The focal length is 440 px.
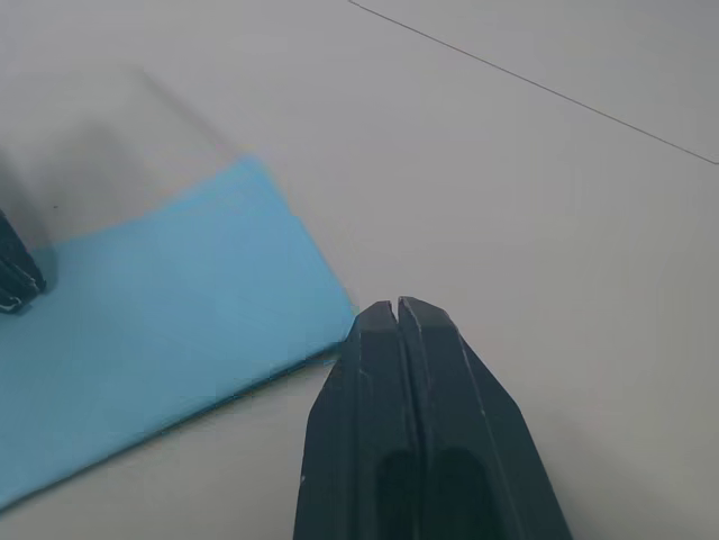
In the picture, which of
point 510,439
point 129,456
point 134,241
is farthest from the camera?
point 134,241

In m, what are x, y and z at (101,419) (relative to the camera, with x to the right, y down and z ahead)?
(-0.053, 0.031, 0.090)

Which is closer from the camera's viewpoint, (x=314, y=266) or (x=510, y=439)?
(x=510, y=439)

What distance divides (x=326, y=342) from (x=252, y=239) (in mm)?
40

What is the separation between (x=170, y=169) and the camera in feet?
0.483

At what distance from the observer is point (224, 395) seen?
0.091 meters

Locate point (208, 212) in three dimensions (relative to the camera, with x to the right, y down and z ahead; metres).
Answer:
(-0.045, -0.016, 0.129)

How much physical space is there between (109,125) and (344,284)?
12.2cm

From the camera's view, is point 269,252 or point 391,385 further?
point 269,252

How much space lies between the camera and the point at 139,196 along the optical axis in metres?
0.138

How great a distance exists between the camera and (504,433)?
6.1 centimetres

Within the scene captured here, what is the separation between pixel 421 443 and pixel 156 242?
0.096 meters

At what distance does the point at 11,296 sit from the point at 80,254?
2.1cm

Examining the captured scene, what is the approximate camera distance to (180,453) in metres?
0.088

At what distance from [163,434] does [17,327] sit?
51mm

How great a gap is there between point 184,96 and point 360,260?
117mm

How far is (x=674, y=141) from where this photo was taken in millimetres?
165

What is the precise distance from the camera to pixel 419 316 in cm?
7.9

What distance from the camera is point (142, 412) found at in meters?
0.090

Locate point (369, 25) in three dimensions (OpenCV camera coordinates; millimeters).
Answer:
(5, -122, 221)

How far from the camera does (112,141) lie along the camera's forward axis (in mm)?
160

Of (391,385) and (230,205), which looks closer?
(391,385)

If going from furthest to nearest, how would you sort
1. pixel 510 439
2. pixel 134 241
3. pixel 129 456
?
pixel 134 241, pixel 129 456, pixel 510 439
